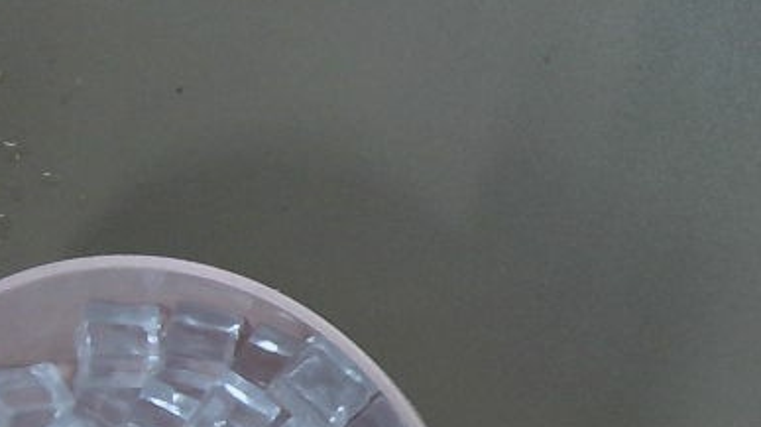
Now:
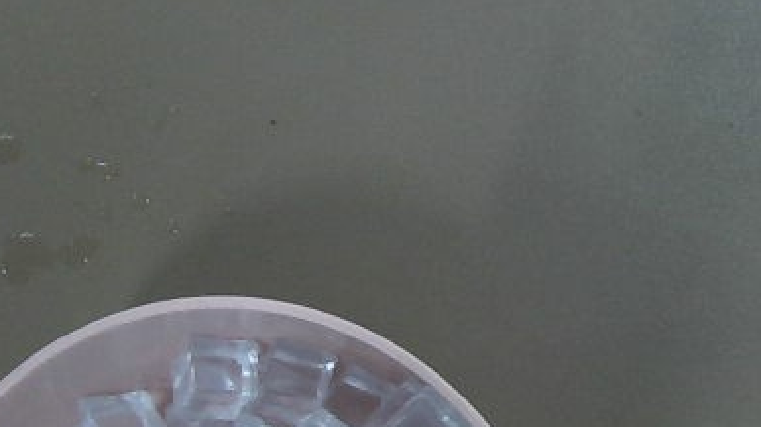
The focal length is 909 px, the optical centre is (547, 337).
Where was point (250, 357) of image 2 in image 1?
[154, 322]
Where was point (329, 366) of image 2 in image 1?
[234, 328]
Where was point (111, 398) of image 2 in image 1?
[16, 371]
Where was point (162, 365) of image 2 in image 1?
[67, 334]
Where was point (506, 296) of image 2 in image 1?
[423, 253]
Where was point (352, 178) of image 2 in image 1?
[263, 142]
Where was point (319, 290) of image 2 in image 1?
[235, 257]
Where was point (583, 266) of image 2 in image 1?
[499, 219]
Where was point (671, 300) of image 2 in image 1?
[589, 247]
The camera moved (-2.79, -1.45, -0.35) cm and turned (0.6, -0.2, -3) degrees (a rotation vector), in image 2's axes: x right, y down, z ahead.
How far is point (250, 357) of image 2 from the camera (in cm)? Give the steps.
In image 1: (154, 322)
Lens distortion: small
Corrected for the turn = (154, 322) rotated by (-0.6, 0.2, 3) degrees = (159, 311)
Disparity in x = 159 - 250 = -91 px
Pixels from centre = 159 - 547 = -388 px
Depth = (focal length · move right - pixels from centre · move ahead) / disparity = (909 · (-2.79) - (-388) · (-0.35)) / (-91) = (-2536.11 - 135.8) / (-91) = -2671.91 / (-91) = 29.4 cm
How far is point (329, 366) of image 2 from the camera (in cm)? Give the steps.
In image 1: (234, 328)
Lens distortion: small
Corrected for the turn = (234, 328) rotated by (-0.6, 0.2, 3) degrees = (238, 321)
Disparity in x = 238 - 329 = -91 px
Pixels from centre = 238 - 547 = -309 px
Depth = (focal length · move right - pixels from centre · move ahead) / disparity = (909 · (-2.79) - (-309) · (-0.35)) / (-91) = (-2536.11 - 108.15) / (-91) = -2644.26 / (-91) = 29.1 cm
